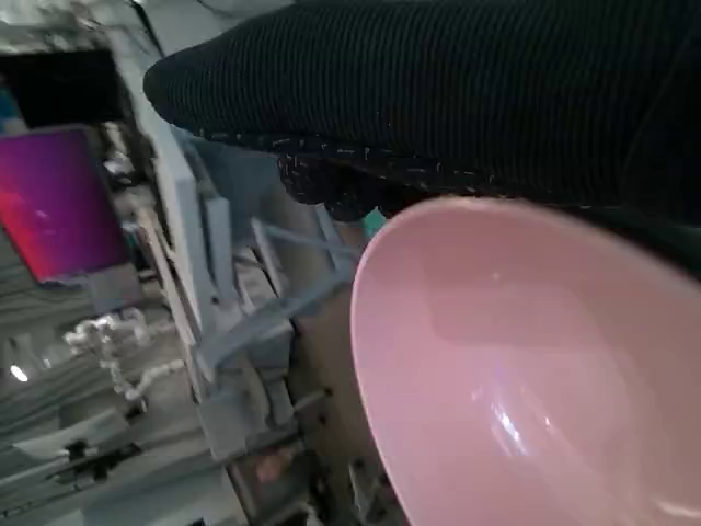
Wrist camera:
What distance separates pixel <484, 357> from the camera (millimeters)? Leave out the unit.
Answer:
137
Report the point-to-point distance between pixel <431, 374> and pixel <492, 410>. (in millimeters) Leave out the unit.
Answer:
22
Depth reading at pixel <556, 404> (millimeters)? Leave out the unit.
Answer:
127
